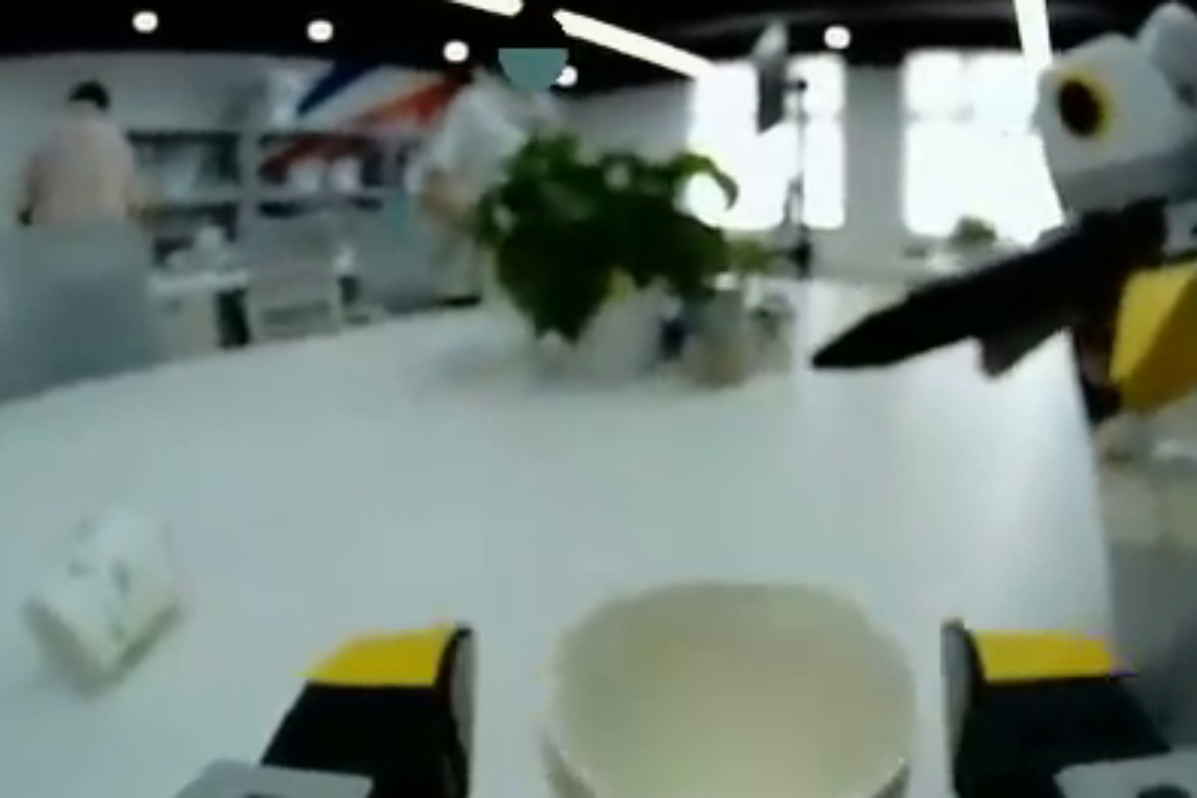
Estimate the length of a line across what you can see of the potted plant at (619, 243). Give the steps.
Actual size: about 27.1 cm
Endpoints: (519, 155), (685, 301)
Apparent size = sqrt((685 - 519)^2 + (301 - 155)^2) = 221 px
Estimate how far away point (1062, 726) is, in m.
0.067
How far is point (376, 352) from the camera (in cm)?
91.1
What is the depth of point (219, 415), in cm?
57.2
